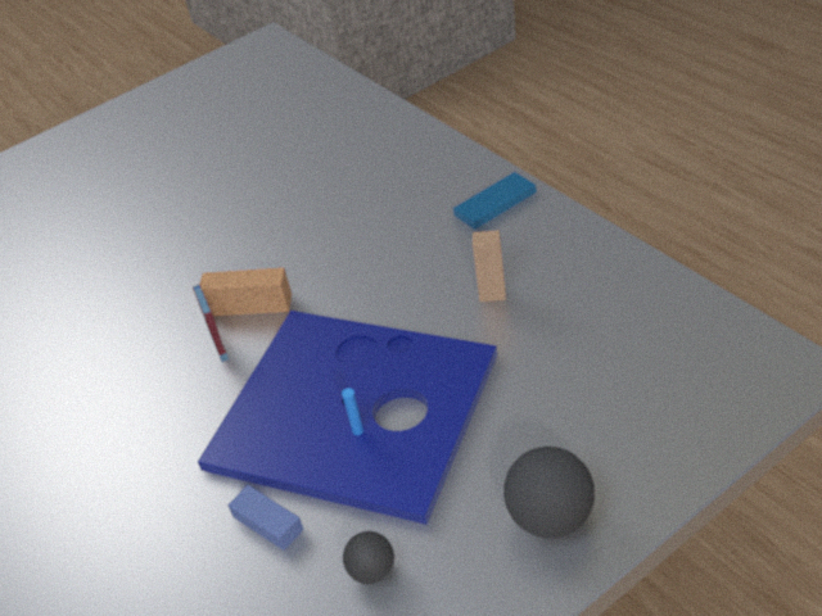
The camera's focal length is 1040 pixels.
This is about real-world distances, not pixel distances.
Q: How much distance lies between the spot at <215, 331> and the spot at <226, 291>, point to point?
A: roughly 64 mm
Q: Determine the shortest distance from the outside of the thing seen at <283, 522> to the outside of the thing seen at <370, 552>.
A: roughly 52 mm
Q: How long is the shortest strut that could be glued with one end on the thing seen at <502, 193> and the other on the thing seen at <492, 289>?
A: roughly 93 mm
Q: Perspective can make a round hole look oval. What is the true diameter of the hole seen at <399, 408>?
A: roughly 48 mm
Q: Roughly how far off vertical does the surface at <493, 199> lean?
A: roughly 90°
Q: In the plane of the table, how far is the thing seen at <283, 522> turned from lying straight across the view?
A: roughly 38°
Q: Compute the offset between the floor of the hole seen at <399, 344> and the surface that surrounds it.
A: roughly 4 mm
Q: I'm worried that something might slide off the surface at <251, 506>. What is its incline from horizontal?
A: roughly 0°
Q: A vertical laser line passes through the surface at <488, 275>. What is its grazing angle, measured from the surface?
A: roughly 0°
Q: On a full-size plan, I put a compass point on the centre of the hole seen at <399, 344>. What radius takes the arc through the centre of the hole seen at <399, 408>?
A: roughly 79 mm
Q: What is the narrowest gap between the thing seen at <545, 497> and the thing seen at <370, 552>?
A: roughly 91 mm
